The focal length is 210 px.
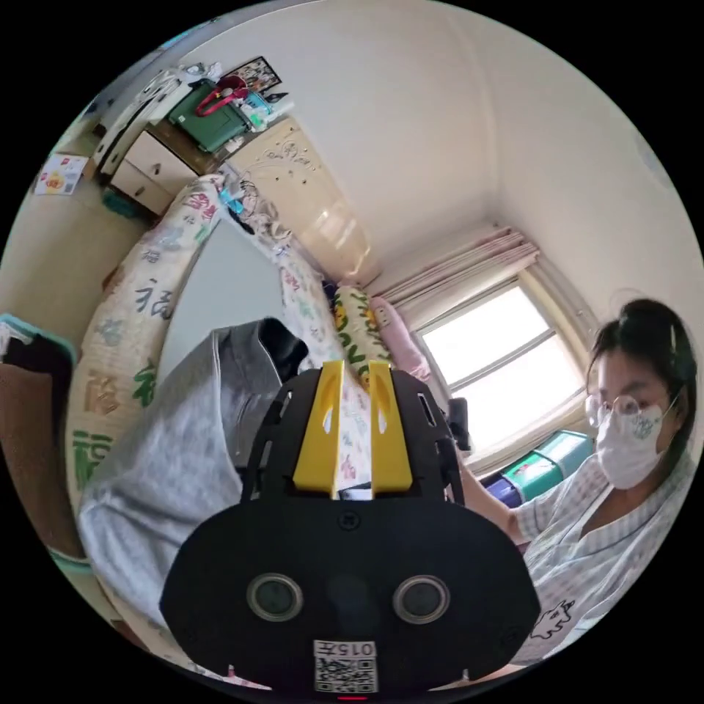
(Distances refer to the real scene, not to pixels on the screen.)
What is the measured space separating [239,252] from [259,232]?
451 millimetres

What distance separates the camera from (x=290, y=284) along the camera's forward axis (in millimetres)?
1224

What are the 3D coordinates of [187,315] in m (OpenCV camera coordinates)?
(-0.438, -0.114, 0.431)

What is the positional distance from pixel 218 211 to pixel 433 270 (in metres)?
2.161

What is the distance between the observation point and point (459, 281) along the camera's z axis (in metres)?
2.044

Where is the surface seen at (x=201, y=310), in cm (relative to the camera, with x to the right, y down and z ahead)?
(-43.5, -13.8, 48.5)

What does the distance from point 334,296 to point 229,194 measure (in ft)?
4.010

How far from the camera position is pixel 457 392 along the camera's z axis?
2.028 meters

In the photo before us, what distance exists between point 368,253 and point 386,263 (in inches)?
13.57

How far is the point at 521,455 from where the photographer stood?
1.292 m

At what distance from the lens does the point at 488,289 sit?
2143 mm

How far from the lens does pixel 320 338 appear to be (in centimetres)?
126.5

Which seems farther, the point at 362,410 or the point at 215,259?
the point at 362,410

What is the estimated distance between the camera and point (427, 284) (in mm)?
2163

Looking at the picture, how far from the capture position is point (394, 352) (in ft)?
5.522

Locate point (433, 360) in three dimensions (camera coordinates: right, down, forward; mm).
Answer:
(868, 16, 2155)

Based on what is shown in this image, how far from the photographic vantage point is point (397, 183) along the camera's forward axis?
1.587m

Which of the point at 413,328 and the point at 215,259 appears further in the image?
the point at 413,328

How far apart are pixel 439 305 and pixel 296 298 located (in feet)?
5.199

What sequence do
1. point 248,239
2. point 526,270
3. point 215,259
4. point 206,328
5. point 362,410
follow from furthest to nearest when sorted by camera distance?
point 526,270
point 362,410
point 248,239
point 215,259
point 206,328

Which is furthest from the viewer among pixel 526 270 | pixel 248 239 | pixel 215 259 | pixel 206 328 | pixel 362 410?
pixel 526 270

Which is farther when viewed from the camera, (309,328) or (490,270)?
(490,270)

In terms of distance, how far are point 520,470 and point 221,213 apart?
257.8cm
